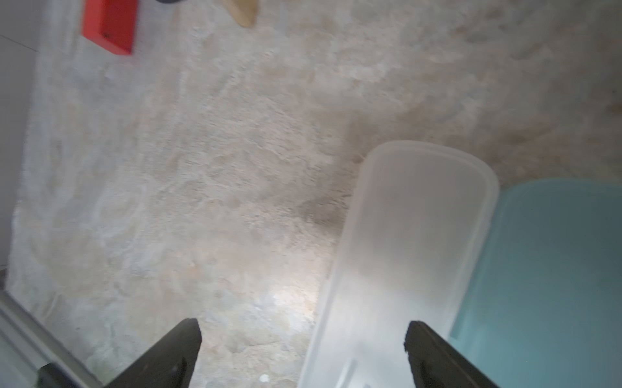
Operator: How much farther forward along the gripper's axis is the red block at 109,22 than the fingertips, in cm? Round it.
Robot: 19 cm.
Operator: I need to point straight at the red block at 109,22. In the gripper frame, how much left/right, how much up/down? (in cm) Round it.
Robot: Left 18 cm, then up 14 cm.
